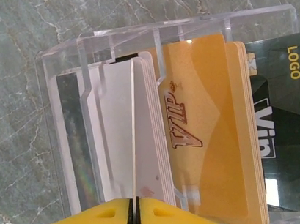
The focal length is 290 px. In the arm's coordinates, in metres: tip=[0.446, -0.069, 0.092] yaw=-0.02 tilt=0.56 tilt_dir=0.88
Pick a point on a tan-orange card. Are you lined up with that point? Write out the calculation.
Tan-orange card: pixel (213, 143)
Going straight down, the gripper lands at: (96, 174)
Error right in the image ≈ 0.050 m
Error up in the image ≈ 0.015 m
Image right, in the arm's axes = (cos(yaw), sin(yaw)) = (cos(-0.02), sin(-0.02)) = (1.000, -0.020)
Image up, in the arm's axes = (-sin(yaw), cos(yaw)) = (0.020, 1.000)
Move = error right × image right + error up × image up = 0.050 × (1.000, -0.020) + 0.015 × (0.020, 1.000) = (0.050, 0.014) m
Target = tip + move = (0.446, -0.069) + (0.050, 0.014) = (0.496, -0.055) m
Length of the move = √(0.050² + 0.014²) = 0.052 m
Lined up (within 0.02 m)? 0.052 ≥ 0.02, so no
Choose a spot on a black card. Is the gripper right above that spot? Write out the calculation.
Black card: pixel (291, 143)
Going straight down, the gripper lands at: (96, 174)
Error right in the image ≈ 0.087 m
Error up in the image ≈ 0.014 m
Image right, in the arm's axes = (cos(yaw), sin(yaw)) = (cos(-0.02), sin(-0.02)) = (1.000, -0.020)
Image up, in the arm's axes = (-sin(yaw), cos(yaw)) = (0.020, 1.000)
Move = error right × image right + error up × image up = 0.087 × (1.000, -0.020) + 0.014 × (0.020, 1.000) = (0.087, 0.012) m
Target = tip + move = (0.446, -0.069) + (0.087, 0.012) = (0.533, -0.057) m
Length of the move = √(0.087² + 0.012²) = 0.088 m
Lined up (within 0.02 m)? 0.088 ≥ 0.02, so no
